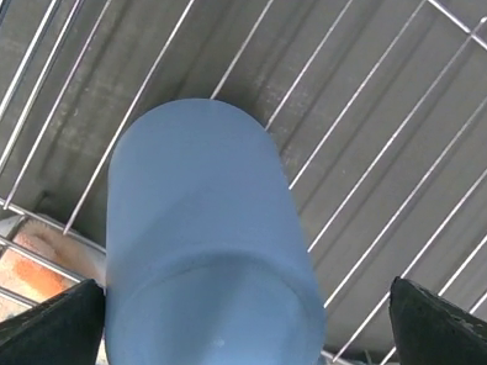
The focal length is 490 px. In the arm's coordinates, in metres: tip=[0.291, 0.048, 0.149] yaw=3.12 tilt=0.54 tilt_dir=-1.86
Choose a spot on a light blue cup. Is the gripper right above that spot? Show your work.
Light blue cup: pixel (216, 312)
Where the gripper would land: (246, 289)
Offset right in the picture ≈ -0.011 m
Offset up in the picture ≈ 0.003 m
Picture right, in the arm's axes = (cos(yaw), sin(yaw)) = (cos(3.12), sin(3.12)) = (-1.000, 0.022)
Picture up, in the arm's axes = (-sin(yaw), cos(yaw)) = (-0.022, -1.000)
Move = offset right · picture right + offset up · picture up = -0.011 · (-1.000, 0.022) + 0.003 · (-0.022, -1.000) = (0.011, -0.003) m
Target = tip + move = (0.291, 0.048) + (0.011, -0.003) = (0.302, 0.045) m
Length of the move = √(0.011² + (-0.003)²) = 0.011 m
Lined up (within 0.02 m)? 0.011 < 0.02, so yes
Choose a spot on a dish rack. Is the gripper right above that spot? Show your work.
Dish rack: pixel (460, 132)
Where the gripper would land: (246, 289)
Offset right in the picture ≈ 0.143 m
Offset up in the picture ≈ 0.024 m
Picture right, in the arm's axes = (cos(yaw), sin(yaw)) = (cos(3.12), sin(3.12)) = (-1.000, 0.022)
Picture up, in the arm's axes = (-sin(yaw), cos(yaw)) = (-0.022, -1.000)
Move = offset right · picture right + offset up · picture up = 0.143 · (-1.000, 0.022) + 0.024 · (-0.022, -1.000) = (-0.144, -0.021) m
Target = tip + move = (0.291, 0.048) + (-0.144, -0.021) = (0.147, 0.027) m
Length of the move = √((-0.144)² + (-0.021)²) = 0.146 m
Lined up (within 0.02 m)? 0.146 ≥ 0.02, so no
